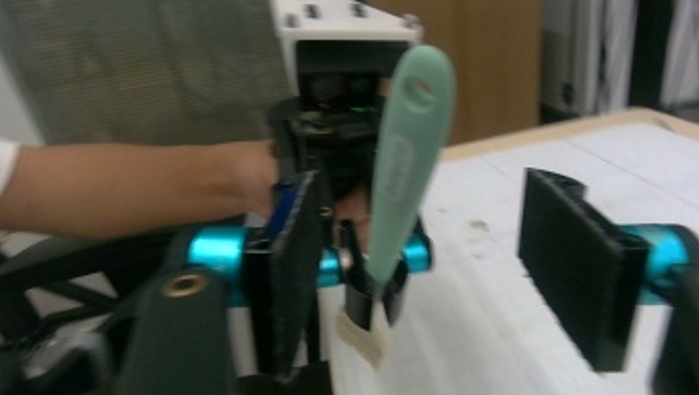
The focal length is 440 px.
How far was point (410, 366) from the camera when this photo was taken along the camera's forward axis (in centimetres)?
30.3

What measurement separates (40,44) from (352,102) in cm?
239.0

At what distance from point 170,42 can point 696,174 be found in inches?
87.98

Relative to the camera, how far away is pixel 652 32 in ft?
4.029

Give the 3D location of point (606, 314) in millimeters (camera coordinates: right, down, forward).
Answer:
(45, 20, 73)

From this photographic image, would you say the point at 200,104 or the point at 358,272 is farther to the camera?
the point at 200,104

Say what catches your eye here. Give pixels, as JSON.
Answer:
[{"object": "handle", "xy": [408, 162]}]

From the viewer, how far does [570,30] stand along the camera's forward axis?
6.546 feet

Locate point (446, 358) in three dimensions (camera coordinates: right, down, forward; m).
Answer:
(0.068, 0.113, 0.303)

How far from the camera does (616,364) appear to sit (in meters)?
0.076

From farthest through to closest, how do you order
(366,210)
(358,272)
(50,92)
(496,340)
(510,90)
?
(50,92)
(510,90)
(496,340)
(366,210)
(358,272)

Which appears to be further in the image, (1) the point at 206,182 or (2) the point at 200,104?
(2) the point at 200,104

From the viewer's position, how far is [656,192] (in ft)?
1.453

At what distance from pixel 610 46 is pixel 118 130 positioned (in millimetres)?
2213

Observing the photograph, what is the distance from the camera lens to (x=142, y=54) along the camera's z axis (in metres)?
2.145

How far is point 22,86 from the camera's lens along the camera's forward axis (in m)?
2.095

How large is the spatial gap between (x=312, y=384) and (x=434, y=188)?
0.306 meters

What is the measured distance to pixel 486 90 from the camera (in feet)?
6.341
